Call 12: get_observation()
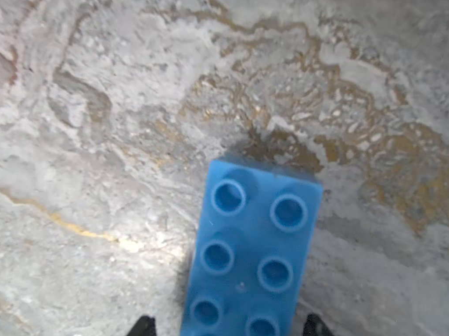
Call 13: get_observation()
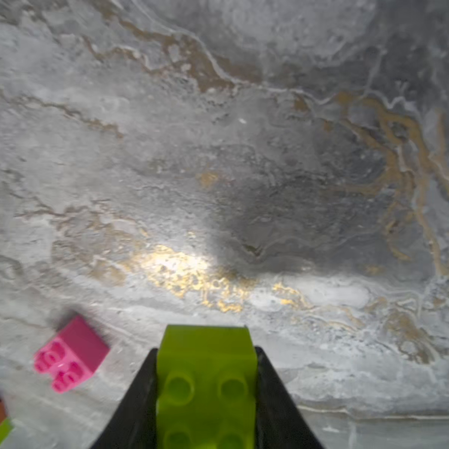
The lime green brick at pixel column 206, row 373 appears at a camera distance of 8 centimetres.
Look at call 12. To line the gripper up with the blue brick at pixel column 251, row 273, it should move 1 centimetre to the right and 3 centimetres up.
